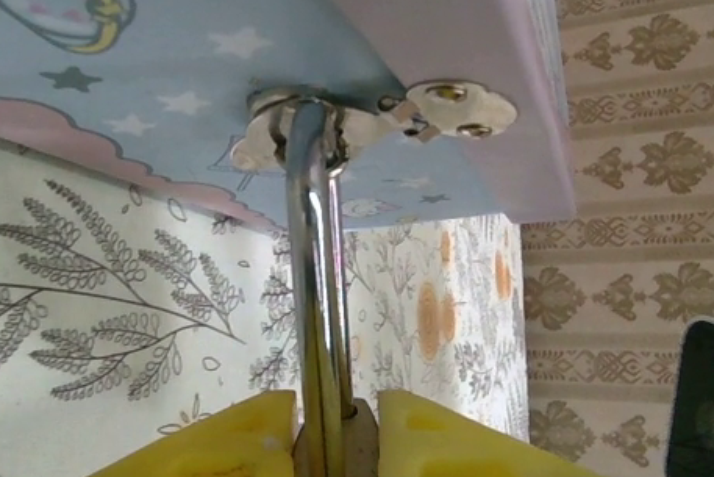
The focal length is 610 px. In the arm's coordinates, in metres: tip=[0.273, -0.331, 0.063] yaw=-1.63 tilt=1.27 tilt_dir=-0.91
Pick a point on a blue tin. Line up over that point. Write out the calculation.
Blue tin: at (58, 28)
Where the gripper would land: (106, 413)
Error right in the picture ~ -0.053 m
Error up in the picture ~ 0.043 m
Picture right, in the arm's axes = (cos(yaw), sin(yaw)) = (cos(-1.63), sin(-1.63)) = (-0.059, -0.998)
Picture up, in the arm's axes = (-sin(yaw), cos(yaw)) = (0.998, -0.059)
Move = error right * picture right + error up * picture up = -0.053 * (-0.059, -0.998) + 0.043 * (0.998, -0.059) = (0.046, 0.050) m
New position = tip + move = (0.273, -0.331) + (0.046, 0.050) = (0.319, -0.281) m
Distance to move = sqrt(0.046**2 + 0.050**2) = 0.068 m
Lined up before moving (within 0.02 m)? 0.068 >= 0.02, so no
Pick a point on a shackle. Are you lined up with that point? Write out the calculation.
Shackle: at (316, 294)
Where the gripper would land: (106, 413)
Error right in the picture ~ -0.029 m (as if seen from straight overhead; perspective puts the point's pixel right of the landing spot)
Error up in the picture ~ 0.017 m
Picture right, in the arm's axes = (cos(yaw), sin(yaw)) = (cos(-1.63), sin(-1.63)) = (-0.059, -0.998)
Picture up, in the arm's axes = (-sin(yaw), cos(yaw)) = (0.998, -0.059)
Move = error right * picture right + error up * picture up = -0.029 * (-0.059, -0.998) + 0.017 * (0.998, -0.059) = (0.019, 0.028) m
New position = tip + move = (0.273, -0.331) + (0.019, 0.028) = (0.292, -0.303) m
Distance to move = sqrt(0.019**2 + 0.028**2) = 0.034 m
Lined up (within 0.02 m)? 0.034 >= 0.02, so no
